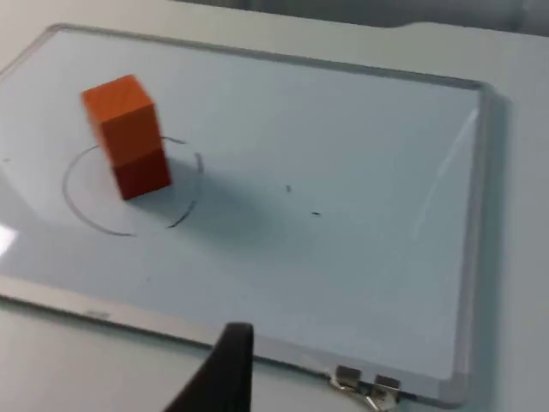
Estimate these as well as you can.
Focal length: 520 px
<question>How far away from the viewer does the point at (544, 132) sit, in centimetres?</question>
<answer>I'd estimate 56.3 cm.</answer>
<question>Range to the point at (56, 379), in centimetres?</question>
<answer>The point at (56, 379) sits about 39.9 cm away.</answer>
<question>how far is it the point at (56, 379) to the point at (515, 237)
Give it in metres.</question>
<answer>Around 0.403 m.</answer>
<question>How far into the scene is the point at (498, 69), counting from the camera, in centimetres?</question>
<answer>Approximately 63.8 cm.</answer>
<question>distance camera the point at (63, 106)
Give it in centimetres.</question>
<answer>60.5 cm or so.</answer>
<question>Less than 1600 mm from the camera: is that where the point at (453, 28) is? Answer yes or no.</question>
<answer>Yes.</answer>
